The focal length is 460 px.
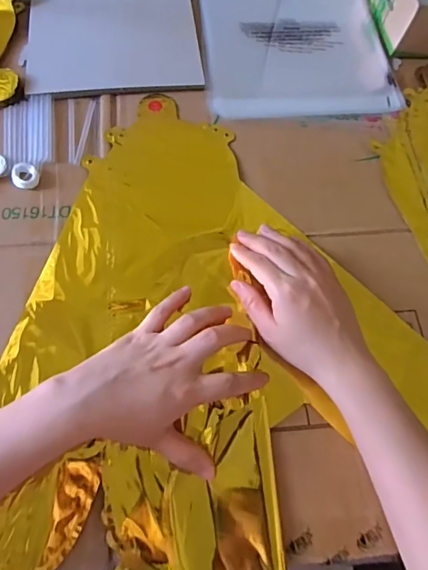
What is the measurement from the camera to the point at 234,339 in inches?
15.42

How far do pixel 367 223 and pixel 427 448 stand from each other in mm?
194

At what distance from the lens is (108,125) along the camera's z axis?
0.451 meters

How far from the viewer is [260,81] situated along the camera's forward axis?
48.5cm

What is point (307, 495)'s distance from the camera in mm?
387

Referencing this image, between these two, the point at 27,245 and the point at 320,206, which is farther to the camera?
the point at 320,206

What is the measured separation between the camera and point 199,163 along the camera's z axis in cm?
44.9

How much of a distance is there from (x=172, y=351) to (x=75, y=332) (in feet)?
0.294

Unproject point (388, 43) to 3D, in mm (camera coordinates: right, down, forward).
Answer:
(204, -288, 517)

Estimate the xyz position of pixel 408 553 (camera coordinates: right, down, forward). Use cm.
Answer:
(12.8, 17.3, 36.0)

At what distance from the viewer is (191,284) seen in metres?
0.415

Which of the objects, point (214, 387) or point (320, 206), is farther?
point (320, 206)

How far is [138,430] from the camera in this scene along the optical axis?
346 millimetres

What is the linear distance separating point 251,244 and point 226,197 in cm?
6.1

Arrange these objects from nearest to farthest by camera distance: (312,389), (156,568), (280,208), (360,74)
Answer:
(156,568) < (312,389) < (280,208) < (360,74)

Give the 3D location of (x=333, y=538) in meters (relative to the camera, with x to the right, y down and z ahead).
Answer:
(0.084, 0.176, 0.381)

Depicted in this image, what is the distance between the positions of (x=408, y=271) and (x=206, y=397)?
0.221 meters

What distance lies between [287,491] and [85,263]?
0.241 meters

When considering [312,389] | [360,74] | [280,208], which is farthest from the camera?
[360,74]

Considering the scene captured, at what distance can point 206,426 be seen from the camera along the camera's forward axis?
15.06 inches

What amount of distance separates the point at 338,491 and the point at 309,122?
345 millimetres

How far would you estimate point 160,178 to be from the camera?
17.20 inches

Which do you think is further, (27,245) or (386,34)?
(386,34)
